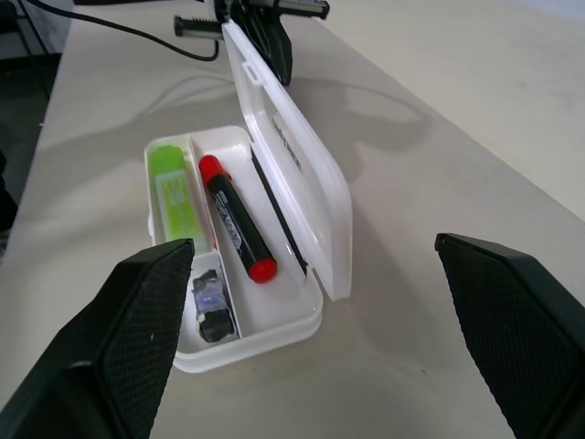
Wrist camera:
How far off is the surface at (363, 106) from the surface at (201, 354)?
303mm.
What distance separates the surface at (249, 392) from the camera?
176mm.
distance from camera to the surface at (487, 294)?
76mm.
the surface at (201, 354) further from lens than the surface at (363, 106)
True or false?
False.
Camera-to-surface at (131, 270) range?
73mm.
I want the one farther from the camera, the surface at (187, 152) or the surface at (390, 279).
The surface at (187, 152).
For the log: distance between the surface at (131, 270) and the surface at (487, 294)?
75mm.
